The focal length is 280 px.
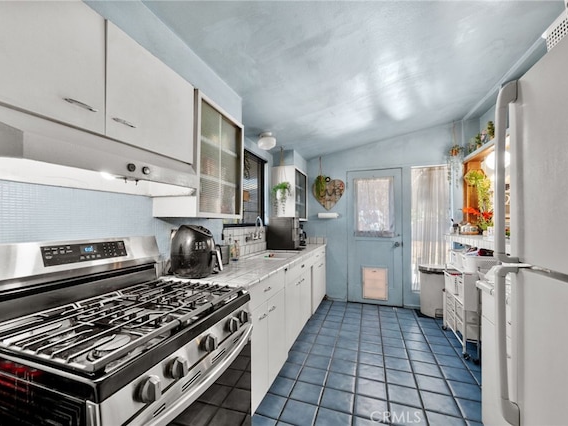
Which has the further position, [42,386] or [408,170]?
[408,170]

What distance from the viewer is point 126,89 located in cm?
115

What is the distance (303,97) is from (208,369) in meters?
2.29

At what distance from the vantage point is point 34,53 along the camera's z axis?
2.70ft

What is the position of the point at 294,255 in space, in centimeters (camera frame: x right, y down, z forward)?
(11, 47, 308)

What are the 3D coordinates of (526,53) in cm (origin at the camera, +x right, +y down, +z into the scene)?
(208, -137, 250)

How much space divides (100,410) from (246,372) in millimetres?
842

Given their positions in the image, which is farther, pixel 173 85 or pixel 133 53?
pixel 173 85

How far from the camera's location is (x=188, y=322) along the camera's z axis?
3.24ft

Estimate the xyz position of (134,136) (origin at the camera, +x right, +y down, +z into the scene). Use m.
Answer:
(-0.65, -0.33, 1.18)

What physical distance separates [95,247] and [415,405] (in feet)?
7.36

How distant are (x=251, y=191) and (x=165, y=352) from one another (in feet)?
9.23

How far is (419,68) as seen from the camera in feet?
8.04

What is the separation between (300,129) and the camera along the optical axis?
3290mm

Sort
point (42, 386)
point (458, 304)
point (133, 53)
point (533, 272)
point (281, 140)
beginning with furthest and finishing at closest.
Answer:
point (281, 140) → point (458, 304) → point (133, 53) → point (533, 272) → point (42, 386)

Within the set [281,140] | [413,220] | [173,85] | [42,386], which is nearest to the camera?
[42,386]

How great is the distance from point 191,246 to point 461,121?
4262 mm

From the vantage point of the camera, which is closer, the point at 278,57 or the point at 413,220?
the point at 278,57

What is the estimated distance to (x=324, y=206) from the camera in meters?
4.69

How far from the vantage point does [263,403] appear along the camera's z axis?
1909 millimetres

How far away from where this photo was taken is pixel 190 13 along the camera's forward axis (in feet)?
4.97

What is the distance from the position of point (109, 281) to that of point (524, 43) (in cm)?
345

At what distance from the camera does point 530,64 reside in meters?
2.66
